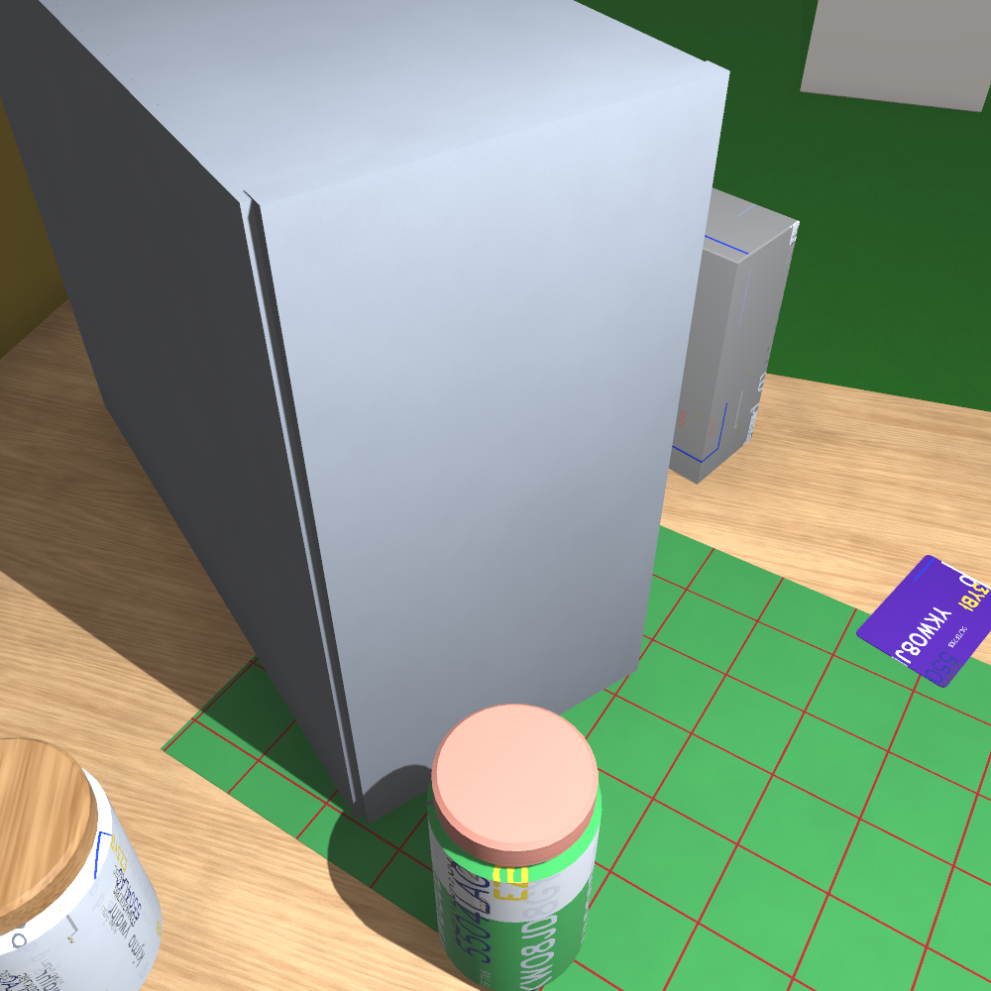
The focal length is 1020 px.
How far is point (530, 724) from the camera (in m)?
0.382
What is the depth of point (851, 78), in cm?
267.0
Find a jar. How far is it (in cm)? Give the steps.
Pixel: (513, 844)
Endpoints: (430, 847), (596, 847)
Span in the image = 596 − 430 = 166 px
Physical span ≈ 6.1 cm
Distance from the camera = focal length × physical span ÷ span in the image = 1020 × 6.1 ÷ 166 = 37.5 cm
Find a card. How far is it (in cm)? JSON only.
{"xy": [932, 620], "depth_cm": 57.8}
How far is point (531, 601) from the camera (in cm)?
45.4
